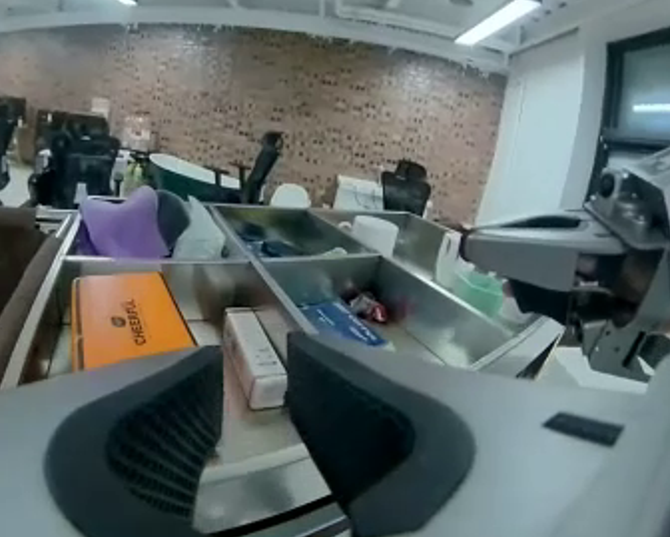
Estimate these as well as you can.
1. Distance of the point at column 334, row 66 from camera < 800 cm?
yes
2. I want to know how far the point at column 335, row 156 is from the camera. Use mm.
3526 mm
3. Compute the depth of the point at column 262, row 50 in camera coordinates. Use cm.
290.8 cm
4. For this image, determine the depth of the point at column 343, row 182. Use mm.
3475 mm
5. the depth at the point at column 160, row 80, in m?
2.876 m
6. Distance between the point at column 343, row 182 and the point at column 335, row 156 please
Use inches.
14.2 in
